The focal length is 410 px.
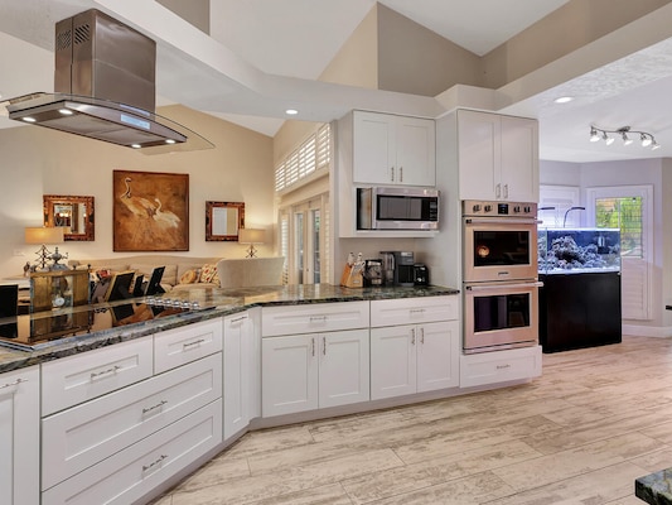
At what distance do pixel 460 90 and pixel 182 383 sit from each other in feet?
9.56

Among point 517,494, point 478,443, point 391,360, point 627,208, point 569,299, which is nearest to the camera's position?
point 517,494

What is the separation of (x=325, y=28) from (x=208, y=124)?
4385 millimetres

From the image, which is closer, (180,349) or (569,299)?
(180,349)

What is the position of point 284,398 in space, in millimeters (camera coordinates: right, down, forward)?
(-355, 1005, 2802)

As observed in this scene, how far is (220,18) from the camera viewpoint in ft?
13.1

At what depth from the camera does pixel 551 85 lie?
2.87 metres

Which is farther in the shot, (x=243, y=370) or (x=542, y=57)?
(x=542, y=57)

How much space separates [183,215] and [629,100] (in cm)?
672

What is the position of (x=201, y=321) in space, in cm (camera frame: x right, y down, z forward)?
(-75, 38, 228)

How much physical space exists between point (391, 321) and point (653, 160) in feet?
16.4

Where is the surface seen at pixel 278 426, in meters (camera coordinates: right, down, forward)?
(-0.41, 1.22, 2.86)

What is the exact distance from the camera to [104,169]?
7131 millimetres

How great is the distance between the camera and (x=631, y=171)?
18.6ft

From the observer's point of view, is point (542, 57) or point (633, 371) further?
point (633, 371)

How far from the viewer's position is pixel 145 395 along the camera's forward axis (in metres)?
1.94

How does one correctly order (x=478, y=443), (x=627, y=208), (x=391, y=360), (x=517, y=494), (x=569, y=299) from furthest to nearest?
1. (x=627, y=208)
2. (x=569, y=299)
3. (x=391, y=360)
4. (x=478, y=443)
5. (x=517, y=494)

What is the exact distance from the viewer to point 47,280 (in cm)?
230

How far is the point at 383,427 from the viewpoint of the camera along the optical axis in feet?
9.29

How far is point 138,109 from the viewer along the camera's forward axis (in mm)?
2051

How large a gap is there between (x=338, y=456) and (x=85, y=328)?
62.0 inches

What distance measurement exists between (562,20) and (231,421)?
12.2 feet

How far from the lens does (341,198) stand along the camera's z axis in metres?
3.53
